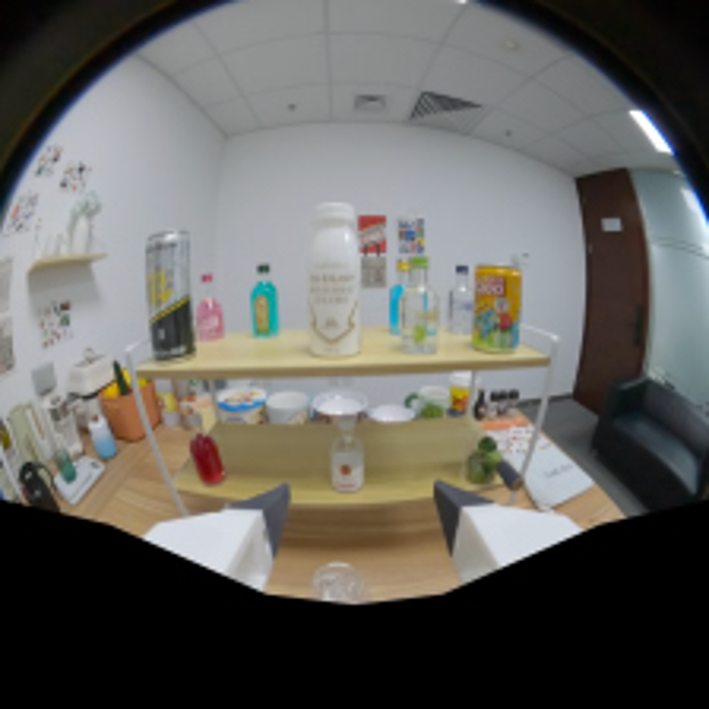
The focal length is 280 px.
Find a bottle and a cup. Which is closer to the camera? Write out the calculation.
Bottle: at (333, 270), depth ≈ 24.0 cm
Cup: at (280, 413), depth ≈ 67.7 cm
Compare the depths: 24.0 < 67.7
Closer: bottle
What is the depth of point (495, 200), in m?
1.877
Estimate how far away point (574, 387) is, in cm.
237.6
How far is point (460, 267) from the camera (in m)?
0.355
